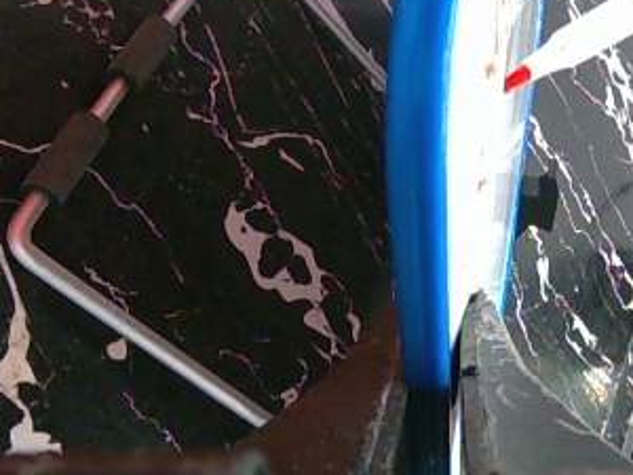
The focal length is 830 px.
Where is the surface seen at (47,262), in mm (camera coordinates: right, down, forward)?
(-63, 6, 208)

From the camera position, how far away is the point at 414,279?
90 millimetres

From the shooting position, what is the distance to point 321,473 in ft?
0.258

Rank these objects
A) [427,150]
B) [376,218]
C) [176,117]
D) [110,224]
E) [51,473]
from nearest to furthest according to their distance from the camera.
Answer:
1. [51,473]
2. [427,150]
3. [110,224]
4. [176,117]
5. [376,218]

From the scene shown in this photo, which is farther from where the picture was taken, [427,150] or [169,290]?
[169,290]

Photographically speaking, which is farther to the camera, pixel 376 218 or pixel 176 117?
pixel 376 218

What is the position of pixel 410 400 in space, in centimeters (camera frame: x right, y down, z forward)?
(1.2, 2.1, 10.7)

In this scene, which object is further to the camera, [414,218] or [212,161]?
[212,161]

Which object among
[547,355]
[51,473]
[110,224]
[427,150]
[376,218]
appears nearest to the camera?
[51,473]

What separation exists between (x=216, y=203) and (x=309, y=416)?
6.24 inches

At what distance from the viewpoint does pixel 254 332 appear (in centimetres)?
24.7

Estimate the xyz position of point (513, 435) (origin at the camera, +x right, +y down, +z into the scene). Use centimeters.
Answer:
(2.2, 2.2, 8.9)

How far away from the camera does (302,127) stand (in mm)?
284

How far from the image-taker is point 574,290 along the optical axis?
392 mm

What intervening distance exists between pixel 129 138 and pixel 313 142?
71 mm

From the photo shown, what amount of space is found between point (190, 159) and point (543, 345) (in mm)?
189

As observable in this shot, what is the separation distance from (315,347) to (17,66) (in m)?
0.116

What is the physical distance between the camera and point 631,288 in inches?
17.21

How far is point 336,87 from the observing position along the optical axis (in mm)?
302

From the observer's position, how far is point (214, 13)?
0.881ft

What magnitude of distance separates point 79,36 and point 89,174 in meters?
0.039

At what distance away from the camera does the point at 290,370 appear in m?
0.252

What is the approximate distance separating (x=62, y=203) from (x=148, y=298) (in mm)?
33
